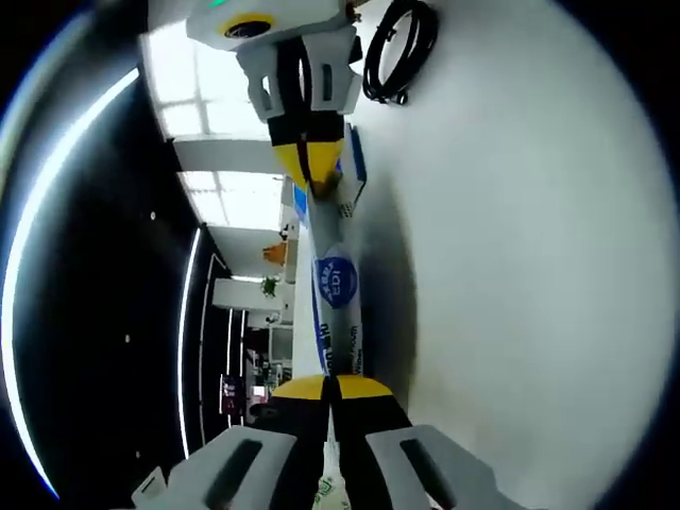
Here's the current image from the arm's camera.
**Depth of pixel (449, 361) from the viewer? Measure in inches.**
3.7

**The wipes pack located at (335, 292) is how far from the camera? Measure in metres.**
0.132

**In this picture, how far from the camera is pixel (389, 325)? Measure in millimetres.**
160

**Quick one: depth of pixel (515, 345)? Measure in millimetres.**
60

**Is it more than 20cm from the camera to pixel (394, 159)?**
no

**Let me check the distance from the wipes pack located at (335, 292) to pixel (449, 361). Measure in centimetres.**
7.5

